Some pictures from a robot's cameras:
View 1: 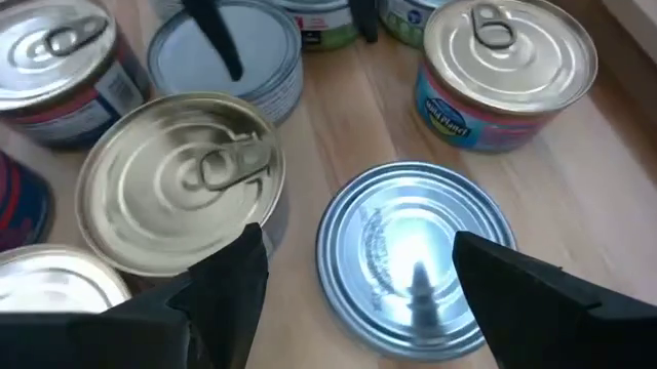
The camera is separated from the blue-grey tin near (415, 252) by 136 mm.
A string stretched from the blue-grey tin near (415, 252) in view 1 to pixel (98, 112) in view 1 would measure 177 mm.
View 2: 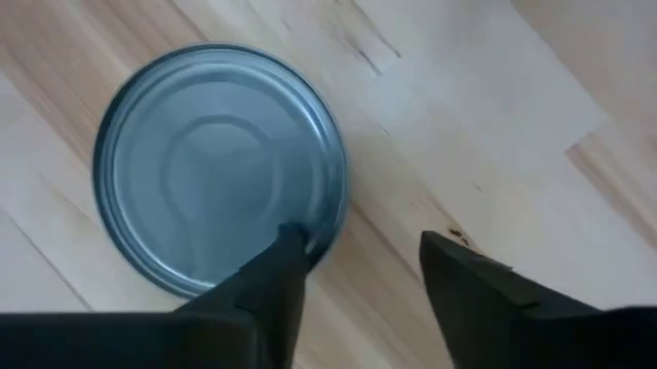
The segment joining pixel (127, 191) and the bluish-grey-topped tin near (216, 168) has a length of 30 mm.
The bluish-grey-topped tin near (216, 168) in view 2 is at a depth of 114 mm.
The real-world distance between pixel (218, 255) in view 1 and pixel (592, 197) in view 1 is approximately 195 mm.
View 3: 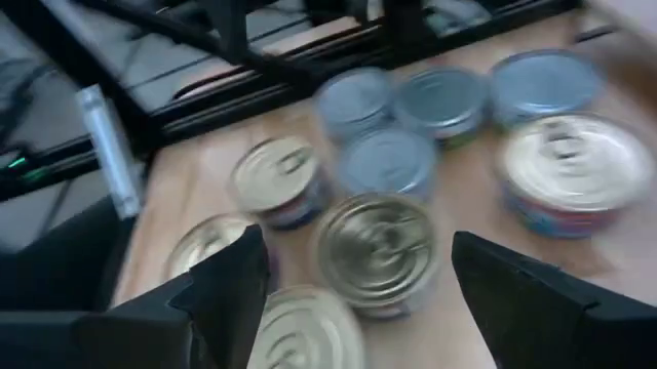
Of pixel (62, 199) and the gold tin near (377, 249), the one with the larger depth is pixel (62, 199).
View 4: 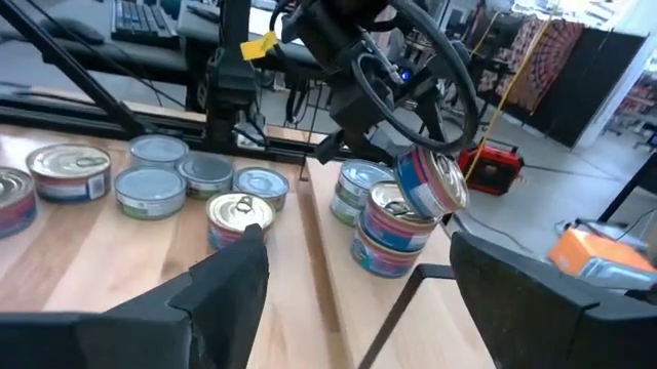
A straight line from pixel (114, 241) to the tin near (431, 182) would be 359 mm long.
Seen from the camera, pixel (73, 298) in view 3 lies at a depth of 333 mm.
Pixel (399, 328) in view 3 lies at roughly 226 mm from the camera.
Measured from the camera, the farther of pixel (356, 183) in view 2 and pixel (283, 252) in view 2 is pixel (356, 183) in view 2.
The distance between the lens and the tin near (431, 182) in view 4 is 305 mm.
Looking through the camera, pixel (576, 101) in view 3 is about 257 mm away.
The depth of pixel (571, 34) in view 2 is 126 mm.
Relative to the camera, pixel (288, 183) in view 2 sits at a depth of 113 mm.
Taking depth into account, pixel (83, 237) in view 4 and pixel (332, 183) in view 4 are 334 mm apart.
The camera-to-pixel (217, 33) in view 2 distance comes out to 137 mm.
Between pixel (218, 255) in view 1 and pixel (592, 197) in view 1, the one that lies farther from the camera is pixel (592, 197) in view 1.
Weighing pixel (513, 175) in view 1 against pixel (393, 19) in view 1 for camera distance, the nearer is pixel (513, 175) in view 1.
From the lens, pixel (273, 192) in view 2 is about 113 mm away.
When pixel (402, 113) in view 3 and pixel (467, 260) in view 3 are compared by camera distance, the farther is pixel (402, 113) in view 3.
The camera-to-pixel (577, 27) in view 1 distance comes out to 174 mm.
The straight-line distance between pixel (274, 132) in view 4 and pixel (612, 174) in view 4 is 5427 mm.
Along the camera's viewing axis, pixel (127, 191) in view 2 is 111 mm out.
